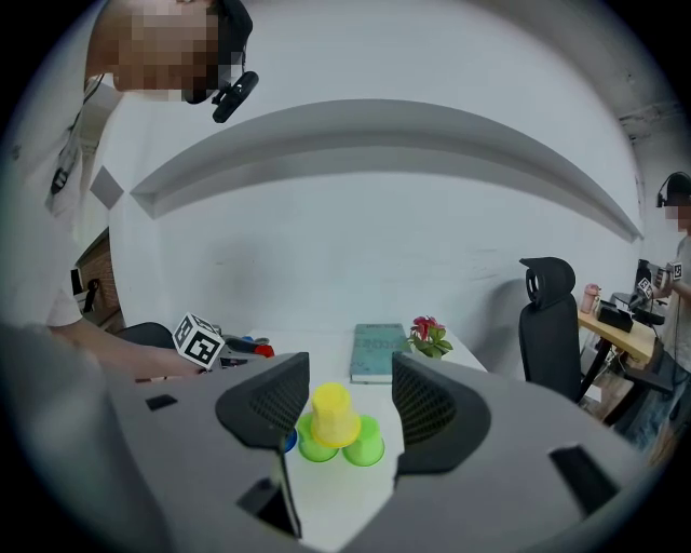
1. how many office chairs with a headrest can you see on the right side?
just one
2. How far does the camera sit from the point at 400,233, in centimetres? Tell me briefly.
Depth: 52.4 centimetres.
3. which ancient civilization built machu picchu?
the inca
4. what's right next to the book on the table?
a plant with red flowers and green leaves is next to the book.
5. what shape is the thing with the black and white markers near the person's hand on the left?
a cube
6. Tell me how far it is between the point at 409,401 and the yellow cup located at 333,414. Use centimetres. Tell me briefly.
Roughly 13.1 centimetres.
